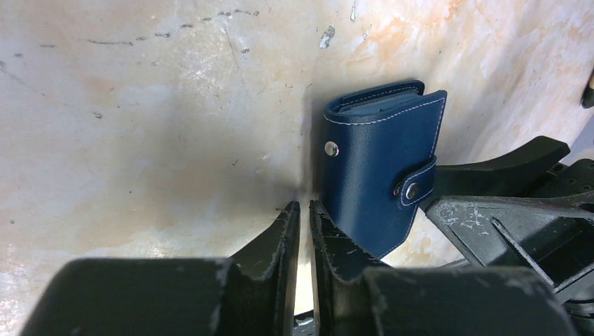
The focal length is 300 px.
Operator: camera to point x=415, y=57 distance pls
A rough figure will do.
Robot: Maybe 154 mm.
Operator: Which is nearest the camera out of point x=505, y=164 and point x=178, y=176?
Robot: Point x=178, y=176 is the nearer one.
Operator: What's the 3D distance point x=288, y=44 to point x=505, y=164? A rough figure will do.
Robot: Looks like 176 mm.
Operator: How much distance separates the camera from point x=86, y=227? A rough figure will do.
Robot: Maybe 95 mm.
